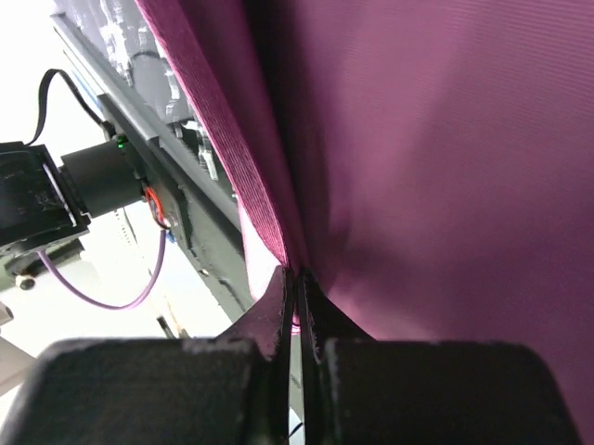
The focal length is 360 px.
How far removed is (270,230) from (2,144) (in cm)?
28.7

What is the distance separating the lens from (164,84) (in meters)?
0.23

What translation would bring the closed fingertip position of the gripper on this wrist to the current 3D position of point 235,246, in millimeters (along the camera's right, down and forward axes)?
(-42, -6, 93)

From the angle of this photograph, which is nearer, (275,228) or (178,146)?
(275,228)

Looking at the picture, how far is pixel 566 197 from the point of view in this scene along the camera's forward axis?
6.6cm

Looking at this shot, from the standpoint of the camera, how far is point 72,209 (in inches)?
12.38

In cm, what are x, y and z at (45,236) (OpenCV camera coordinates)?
(-21.0, 0.9, 29.5)

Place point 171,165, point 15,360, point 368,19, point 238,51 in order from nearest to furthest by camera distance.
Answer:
point 368,19
point 238,51
point 171,165
point 15,360

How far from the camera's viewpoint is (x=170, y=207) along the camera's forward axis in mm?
322

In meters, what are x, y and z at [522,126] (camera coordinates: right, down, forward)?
(0.040, -0.018, 0.065)

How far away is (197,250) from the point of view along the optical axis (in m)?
0.33

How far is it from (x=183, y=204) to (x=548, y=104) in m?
0.28

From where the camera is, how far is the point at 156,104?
25.7cm

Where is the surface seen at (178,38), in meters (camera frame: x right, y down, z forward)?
(-0.034, -0.053, 0.101)

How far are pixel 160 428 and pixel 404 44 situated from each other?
80 millimetres

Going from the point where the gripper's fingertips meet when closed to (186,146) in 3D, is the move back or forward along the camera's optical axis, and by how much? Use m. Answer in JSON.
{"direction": "forward", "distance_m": 0.095}

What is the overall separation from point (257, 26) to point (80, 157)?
0.899ft

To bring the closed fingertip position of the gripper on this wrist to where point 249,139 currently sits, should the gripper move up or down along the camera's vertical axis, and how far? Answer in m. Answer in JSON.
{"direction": "up", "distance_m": 0.047}

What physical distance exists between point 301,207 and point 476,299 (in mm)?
72

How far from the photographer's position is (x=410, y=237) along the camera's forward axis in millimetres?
103

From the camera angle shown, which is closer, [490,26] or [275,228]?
[490,26]

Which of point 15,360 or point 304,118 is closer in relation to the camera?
point 304,118

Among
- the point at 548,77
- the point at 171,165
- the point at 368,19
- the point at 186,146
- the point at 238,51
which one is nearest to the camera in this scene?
the point at 548,77

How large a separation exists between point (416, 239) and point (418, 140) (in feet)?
0.10

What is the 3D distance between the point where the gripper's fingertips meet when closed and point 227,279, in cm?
15.3

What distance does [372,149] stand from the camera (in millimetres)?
100

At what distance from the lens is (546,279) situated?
7.7cm
